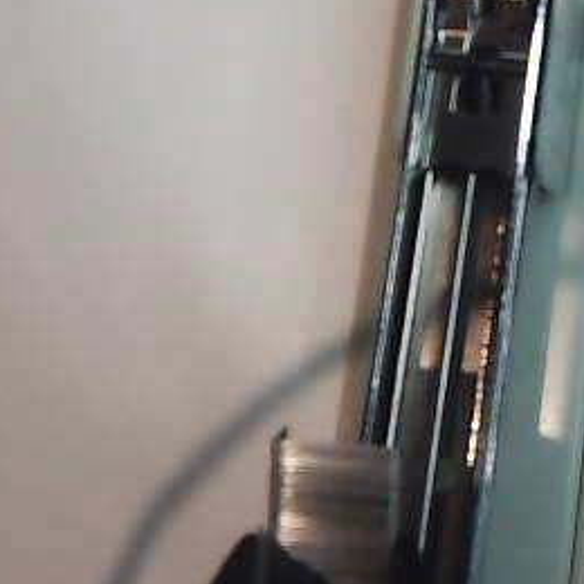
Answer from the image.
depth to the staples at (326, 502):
10.0 cm
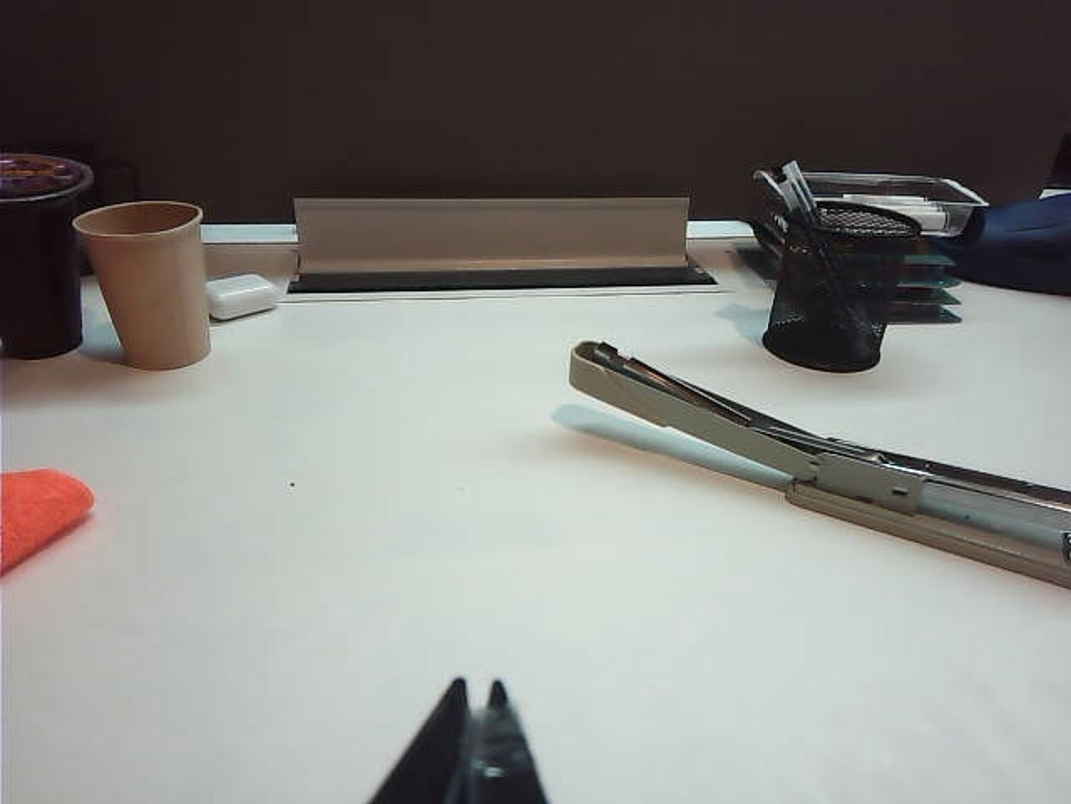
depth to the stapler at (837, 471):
38.4 cm
